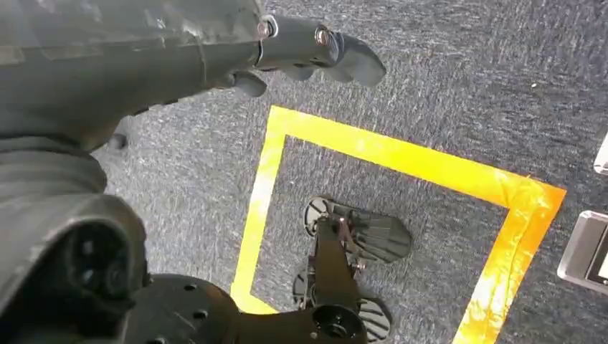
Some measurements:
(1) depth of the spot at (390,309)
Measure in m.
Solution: Roughly 0.594 m.
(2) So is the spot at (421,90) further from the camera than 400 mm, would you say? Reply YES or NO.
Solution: YES
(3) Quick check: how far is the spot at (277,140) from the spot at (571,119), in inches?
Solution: Looks like 20.2 in.
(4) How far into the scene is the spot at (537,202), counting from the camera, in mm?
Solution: 476 mm or so.
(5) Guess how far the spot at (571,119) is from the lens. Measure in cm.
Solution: 45.1 cm, roughly.
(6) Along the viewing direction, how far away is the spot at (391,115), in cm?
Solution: The camera is 56.3 cm from the spot at (391,115).
